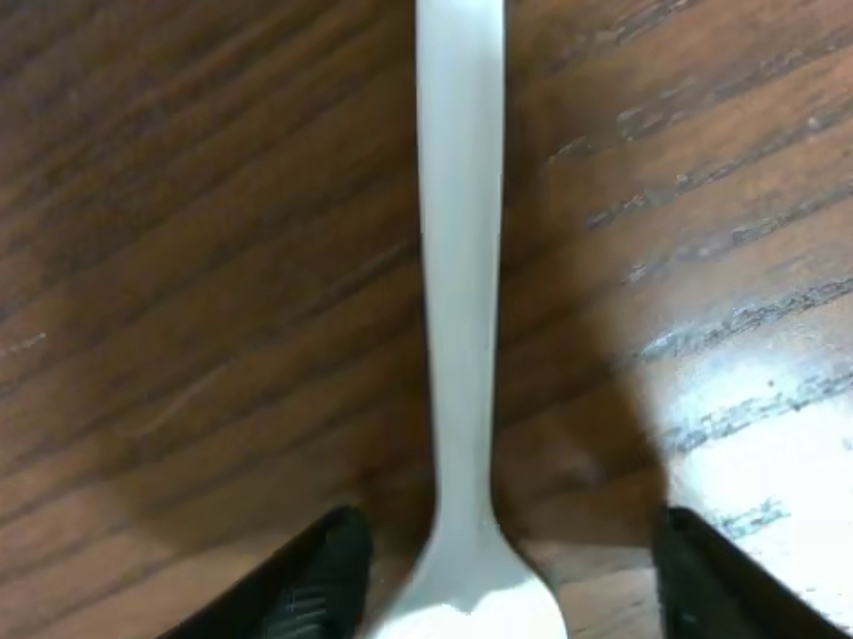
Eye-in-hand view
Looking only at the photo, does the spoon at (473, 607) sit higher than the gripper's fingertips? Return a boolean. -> False.
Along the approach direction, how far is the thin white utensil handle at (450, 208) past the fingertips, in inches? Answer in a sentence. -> Projected onto the approach axis, the distance from the fingertips to the thin white utensil handle at (450, 208) comes to 0.4 in.
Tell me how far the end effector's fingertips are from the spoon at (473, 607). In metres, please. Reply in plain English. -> Straight-line range from the fingertips to the spoon at (473, 607): 0.015 m.
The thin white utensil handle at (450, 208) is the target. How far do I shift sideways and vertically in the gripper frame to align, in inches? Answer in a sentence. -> The in-plane displacement from the gripper axis to the thin white utensil handle at (450, 208) amounts to 0.3 in left and 2.0 in up.
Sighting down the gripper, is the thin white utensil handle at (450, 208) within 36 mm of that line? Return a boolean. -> false
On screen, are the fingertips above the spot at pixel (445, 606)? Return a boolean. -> True.
